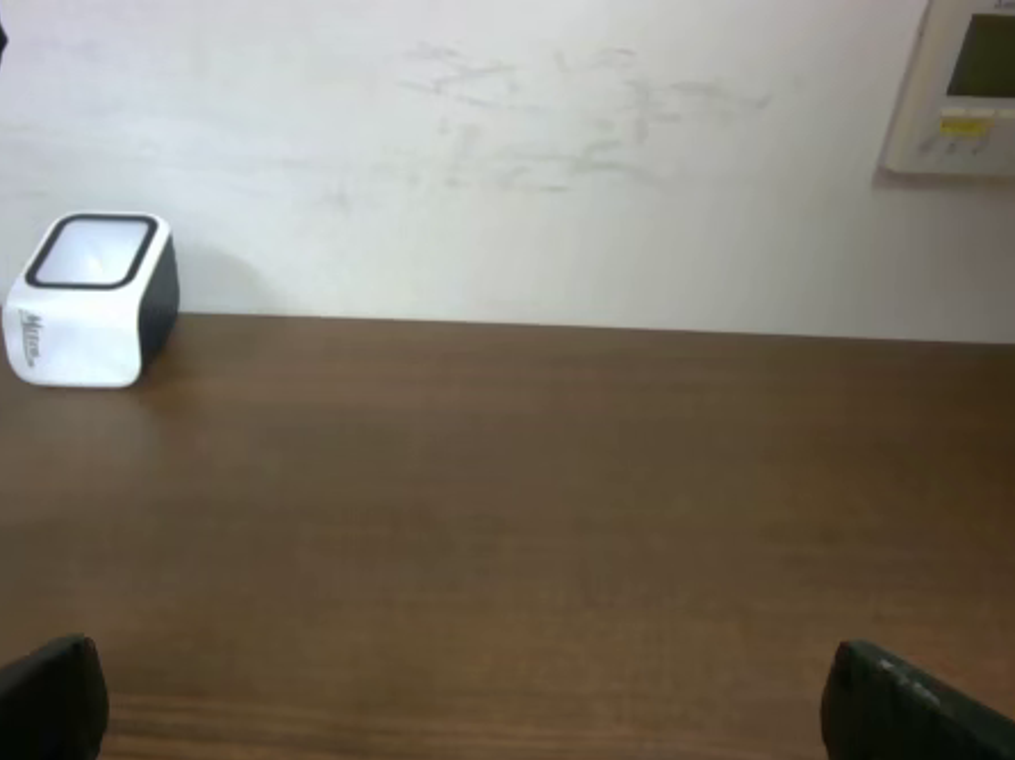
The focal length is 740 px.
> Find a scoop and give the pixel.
I'd need a view that shows the scoop, and this one doesn't.
> How much is the width of the scanner at 92,296?
0.118 m
